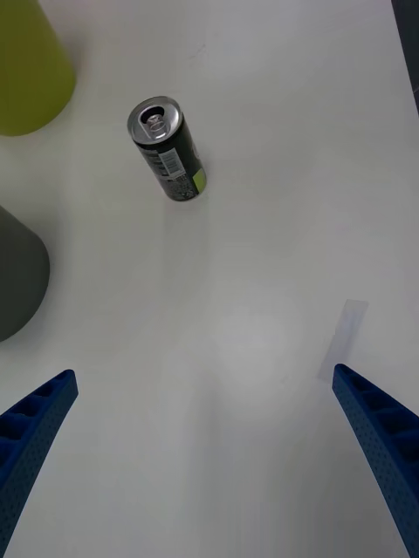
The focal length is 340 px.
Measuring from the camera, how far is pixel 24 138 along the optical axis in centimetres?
48.4

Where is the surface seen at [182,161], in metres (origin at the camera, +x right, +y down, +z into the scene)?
(-0.026, -0.116, 0.332)

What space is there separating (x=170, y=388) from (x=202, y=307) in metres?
0.086

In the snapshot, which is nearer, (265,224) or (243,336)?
(243,336)

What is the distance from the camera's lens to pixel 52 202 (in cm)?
43.8

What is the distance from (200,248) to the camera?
0.375m

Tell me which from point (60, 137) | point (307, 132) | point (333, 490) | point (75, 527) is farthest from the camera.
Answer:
point (60, 137)

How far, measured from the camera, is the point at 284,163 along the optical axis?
384 mm

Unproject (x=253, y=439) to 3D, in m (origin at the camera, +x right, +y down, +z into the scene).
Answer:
(0.041, 0.144, 0.310)

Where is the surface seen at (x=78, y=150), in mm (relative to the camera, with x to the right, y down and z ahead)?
(-174, -174, 455)

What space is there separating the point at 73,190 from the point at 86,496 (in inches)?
13.62

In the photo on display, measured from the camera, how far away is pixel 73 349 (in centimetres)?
37.3

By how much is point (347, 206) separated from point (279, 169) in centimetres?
8.5

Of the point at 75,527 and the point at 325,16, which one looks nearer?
the point at 75,527

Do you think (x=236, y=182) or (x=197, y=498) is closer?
(x=197, y=498)

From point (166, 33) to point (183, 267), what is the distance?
1.174ft

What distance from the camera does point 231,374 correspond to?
1.082 ft

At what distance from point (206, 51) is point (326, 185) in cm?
26.0

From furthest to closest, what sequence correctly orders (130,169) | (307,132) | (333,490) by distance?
(130,169)
(307,132)
(333,490)

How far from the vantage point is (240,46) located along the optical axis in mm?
448

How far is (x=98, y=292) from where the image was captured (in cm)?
38.6

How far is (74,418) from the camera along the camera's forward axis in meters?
0.351

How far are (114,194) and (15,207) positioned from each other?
0.471 ft
